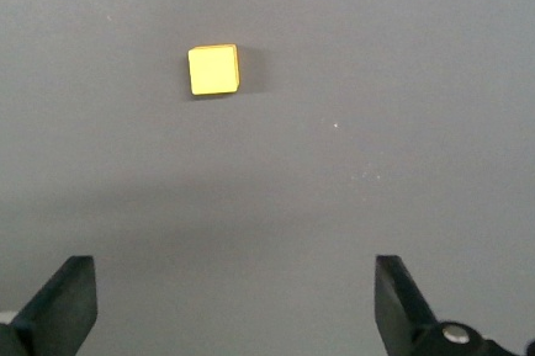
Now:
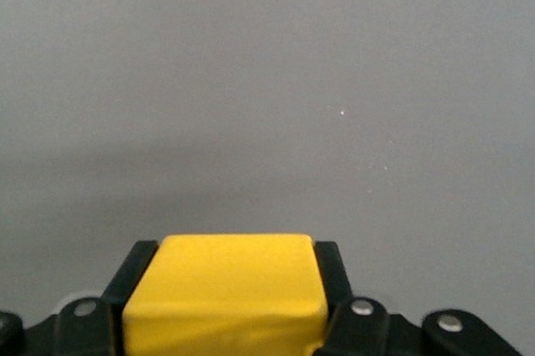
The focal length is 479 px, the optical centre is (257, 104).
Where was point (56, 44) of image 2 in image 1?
[74, 67]
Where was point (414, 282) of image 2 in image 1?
hidden
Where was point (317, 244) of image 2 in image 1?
on the gripper
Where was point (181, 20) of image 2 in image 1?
[186, 42]
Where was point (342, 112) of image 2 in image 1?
[335, 124]
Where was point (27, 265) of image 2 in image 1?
[46, 272]
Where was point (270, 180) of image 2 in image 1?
[271, 189]
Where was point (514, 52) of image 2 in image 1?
[495, 65]
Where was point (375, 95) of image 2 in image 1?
[366, 108]
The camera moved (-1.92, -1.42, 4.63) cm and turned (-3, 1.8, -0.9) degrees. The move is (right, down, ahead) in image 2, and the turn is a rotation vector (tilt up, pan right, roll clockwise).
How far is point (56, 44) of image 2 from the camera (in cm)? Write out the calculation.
In image 1: (74, 67)
Lens distortion: small
Corrected for the turn = (74, 67) rotated by (3, -1.8, 0.9) degrees = (56, 38)
Shift in y = 38 - 44 = -6 px, too small to triangulate
Depth ~ 52.6 cm
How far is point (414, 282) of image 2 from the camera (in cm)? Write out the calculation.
In image 1: hidden, so can't triangulate
Depth ~ 60.0 cm
